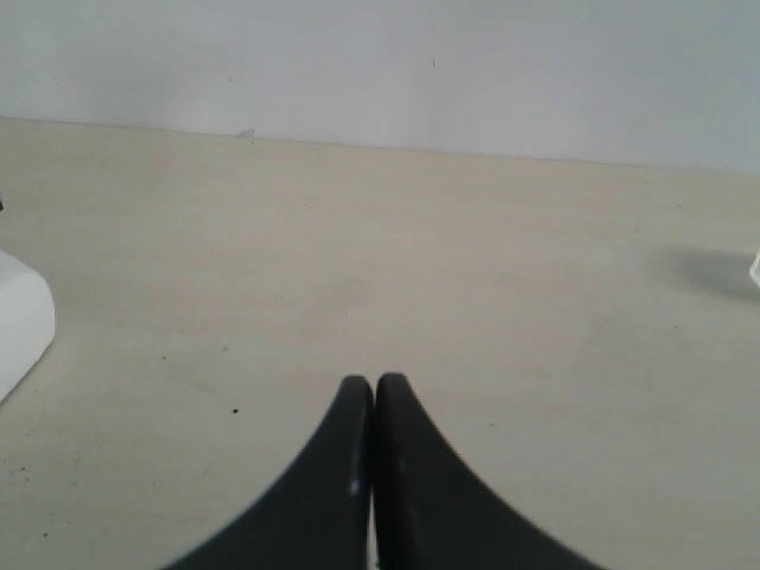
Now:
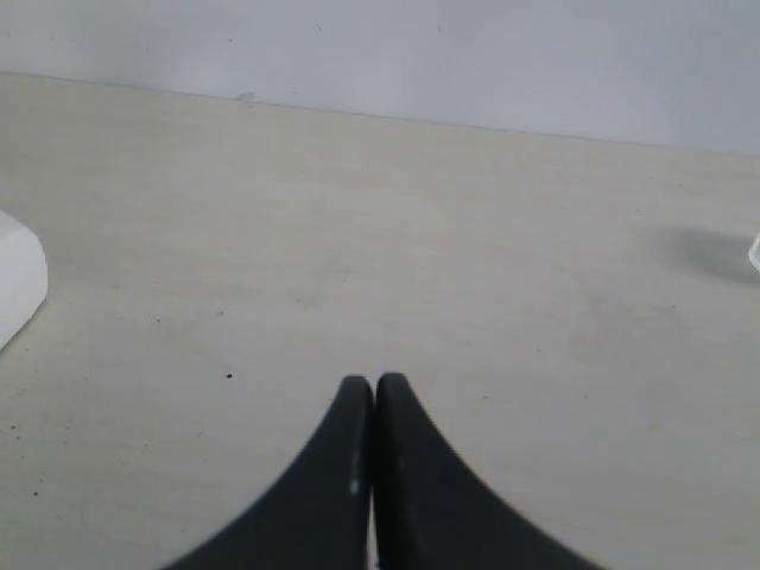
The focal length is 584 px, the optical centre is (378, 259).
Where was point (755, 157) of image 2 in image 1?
[752, 174]
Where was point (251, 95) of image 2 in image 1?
[252, 132]
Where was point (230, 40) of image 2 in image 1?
[231, 80]
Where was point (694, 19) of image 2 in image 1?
[682, 43]
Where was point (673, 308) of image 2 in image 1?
[676, 328]
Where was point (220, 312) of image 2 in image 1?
[224, 348]
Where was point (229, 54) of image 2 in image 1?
[230, 93]
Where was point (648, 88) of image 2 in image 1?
[642, 111]
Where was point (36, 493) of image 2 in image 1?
[45, 535]
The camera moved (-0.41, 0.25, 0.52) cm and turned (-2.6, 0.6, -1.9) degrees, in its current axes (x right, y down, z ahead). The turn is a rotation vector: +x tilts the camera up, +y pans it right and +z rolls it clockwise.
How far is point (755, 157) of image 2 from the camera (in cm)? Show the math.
In image 1: (752, 174)
Lens distortion: small
Corrected for the turn = (752, 174) rotated by (2.6, -0.6, 1.9) degrees = (749, 160)
Shift in x = 749 - 755 = -6 px, too small to triangulate
Depth by eye ~ 65.7 cm
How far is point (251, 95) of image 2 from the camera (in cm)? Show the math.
In image 1: (252, 132)
Lens distortion: small
Corrected for the turn = (252, 132) rotated by (2.6, -0.6, 1.9) degrees = (249, 99)
Shift in y = 99 - 95 = 4 px, too small to triangulate
Depth by eye ~ 67.8 cm
